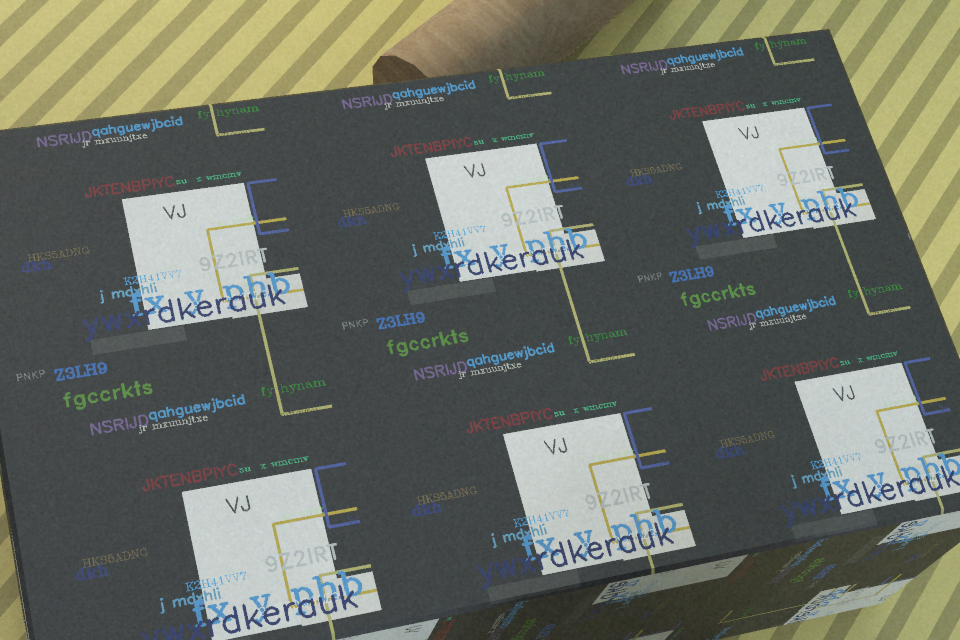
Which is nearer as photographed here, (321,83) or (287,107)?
(287,107)

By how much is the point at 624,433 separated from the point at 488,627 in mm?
39

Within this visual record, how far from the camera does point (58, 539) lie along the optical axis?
0.28 metres

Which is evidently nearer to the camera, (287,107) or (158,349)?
(158,349)

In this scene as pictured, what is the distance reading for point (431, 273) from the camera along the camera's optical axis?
30.6 centimetres

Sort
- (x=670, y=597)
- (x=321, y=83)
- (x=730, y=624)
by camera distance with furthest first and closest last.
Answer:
(x=321, y=83) → (x=730, y=624) → (x=670, y=597)

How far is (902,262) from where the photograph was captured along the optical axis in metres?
0.33

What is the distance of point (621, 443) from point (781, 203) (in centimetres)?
5.8

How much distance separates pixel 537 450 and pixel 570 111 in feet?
0.22

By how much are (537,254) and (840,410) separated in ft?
0.19

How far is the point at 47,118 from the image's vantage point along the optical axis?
37.7cm

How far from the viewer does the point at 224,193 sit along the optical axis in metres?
0.31

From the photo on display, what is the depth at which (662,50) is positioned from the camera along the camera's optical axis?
13.23 inches

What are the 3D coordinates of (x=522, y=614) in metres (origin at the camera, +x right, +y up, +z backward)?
(0.007, -0.048, -0.293)

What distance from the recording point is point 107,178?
30.3cm

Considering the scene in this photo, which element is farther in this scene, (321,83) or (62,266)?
(321,83)

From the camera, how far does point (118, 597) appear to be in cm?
27.2

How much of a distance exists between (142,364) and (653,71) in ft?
0.36

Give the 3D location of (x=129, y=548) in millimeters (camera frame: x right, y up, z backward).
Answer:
(-54, -35, -276)

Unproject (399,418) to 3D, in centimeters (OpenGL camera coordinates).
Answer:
(-1.3, -1.6, -29.4)

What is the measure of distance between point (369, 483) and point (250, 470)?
0.062 ft

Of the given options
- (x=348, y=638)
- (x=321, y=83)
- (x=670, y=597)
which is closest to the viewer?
(x=348, y=638)

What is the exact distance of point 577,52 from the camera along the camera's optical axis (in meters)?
0.41
